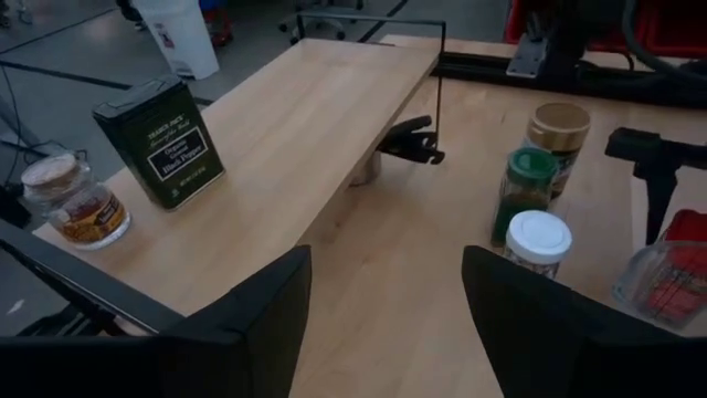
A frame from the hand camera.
<question>Is the fingertip distance to the dark green tin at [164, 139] shorter than 100 mm? Reply YES or NO.</question>
<answer>NO</answer>
<question>Is the fingertip distance to the tiny jar shorter than 350 mm? Reply YES or NO.</question>
<answer>YES</answer>
